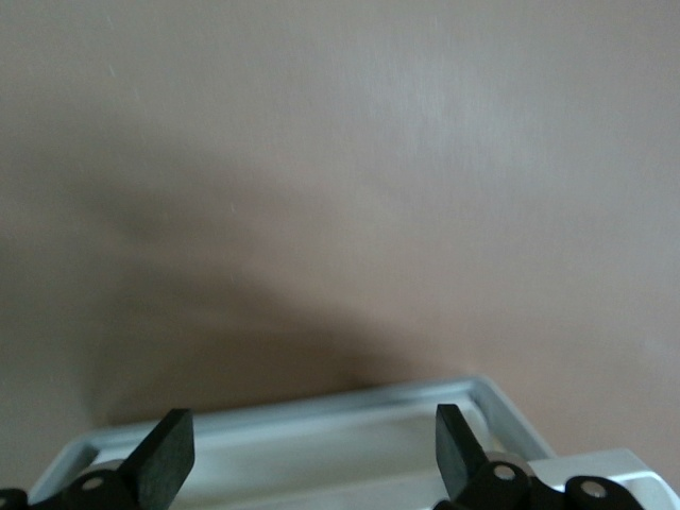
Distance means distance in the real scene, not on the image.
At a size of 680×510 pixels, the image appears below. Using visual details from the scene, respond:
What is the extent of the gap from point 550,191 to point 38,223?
1.029 feet

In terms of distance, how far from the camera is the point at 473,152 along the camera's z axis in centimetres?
25.2

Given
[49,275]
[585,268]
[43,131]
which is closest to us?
[43,131]

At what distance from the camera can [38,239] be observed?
0.241m

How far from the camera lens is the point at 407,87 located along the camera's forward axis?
0.237m

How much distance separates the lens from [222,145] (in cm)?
23.5

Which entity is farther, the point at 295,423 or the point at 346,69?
the point at 295,423

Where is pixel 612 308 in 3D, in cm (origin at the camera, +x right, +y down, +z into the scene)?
(19.4, 3.5, 29.5)

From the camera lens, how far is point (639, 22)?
23.9cm

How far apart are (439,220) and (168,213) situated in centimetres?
16.6

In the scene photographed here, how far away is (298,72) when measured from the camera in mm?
229

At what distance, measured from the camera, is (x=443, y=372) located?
29.6 cm

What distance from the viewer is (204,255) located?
0.832ft

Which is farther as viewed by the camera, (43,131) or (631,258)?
(631,258)

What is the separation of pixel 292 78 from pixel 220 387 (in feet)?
0.669

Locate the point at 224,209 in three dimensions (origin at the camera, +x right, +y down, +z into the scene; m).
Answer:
(-0.071, -0.030, 0.247)

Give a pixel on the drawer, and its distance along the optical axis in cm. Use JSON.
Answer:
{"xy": [320, 410], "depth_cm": 27.9}

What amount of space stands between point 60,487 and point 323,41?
0.287 m
